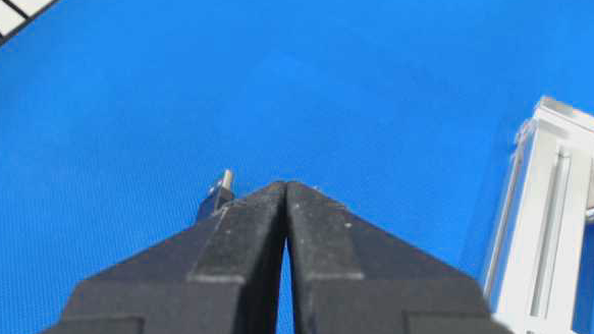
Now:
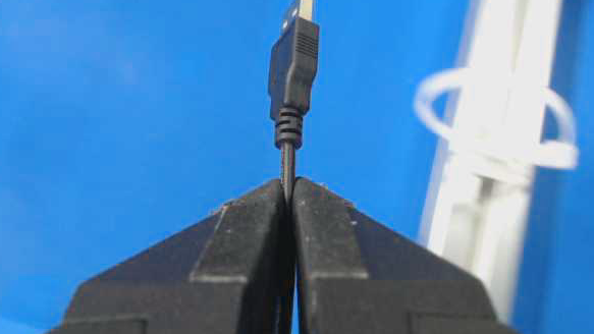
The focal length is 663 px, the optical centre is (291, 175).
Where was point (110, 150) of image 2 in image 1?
hidden
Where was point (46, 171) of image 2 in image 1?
[22, 322]
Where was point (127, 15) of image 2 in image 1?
[151, 179]
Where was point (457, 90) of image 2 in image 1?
hidden
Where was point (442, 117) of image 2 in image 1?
out of view
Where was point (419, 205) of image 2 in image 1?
out of view
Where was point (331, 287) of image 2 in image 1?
on the gripper
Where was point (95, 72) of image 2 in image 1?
[104, 228]
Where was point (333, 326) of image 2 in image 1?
on the gripper
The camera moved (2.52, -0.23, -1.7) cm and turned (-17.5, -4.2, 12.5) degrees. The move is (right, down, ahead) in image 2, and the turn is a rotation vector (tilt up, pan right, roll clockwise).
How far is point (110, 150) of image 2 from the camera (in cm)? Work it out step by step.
Same point in image 1: hidden, so can't triangulate
Depth by eye ≈ 26.4 cm
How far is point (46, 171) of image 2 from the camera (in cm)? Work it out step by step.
Same point in image 1: (22, 322)
Lens distortion: small
Without the rotation = (22, 322) rotated by (17.5, 4.2, -12.5) degrees = (99, 164)
Shift in x = 99 − 46 = 53 px
Pixels from centre = 99 − 291 = -192 px
Depth = (focal length × move right − pixels from centre × move ahead) ÷ shift = (663 × 2.52 − (-192) × (-1.7)) ÷ 53 = (1670.76 − 326.4) ÷ 53 = 1344.36 ÷ 53 = 25.4 cm
